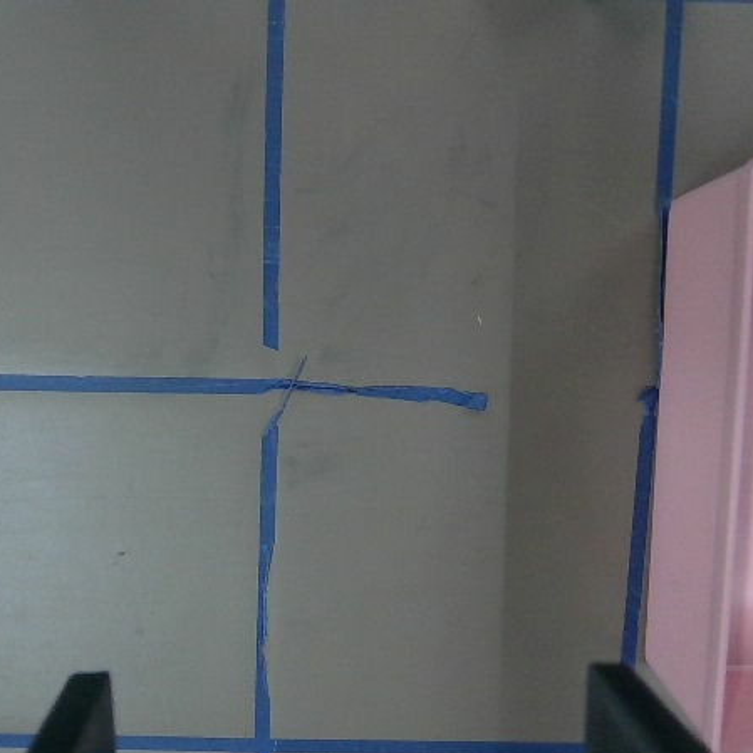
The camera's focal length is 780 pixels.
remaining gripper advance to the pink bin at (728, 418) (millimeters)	239
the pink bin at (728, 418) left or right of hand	right
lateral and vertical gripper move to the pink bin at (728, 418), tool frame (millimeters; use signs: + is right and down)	(210, -27)
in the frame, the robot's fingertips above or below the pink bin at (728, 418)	below
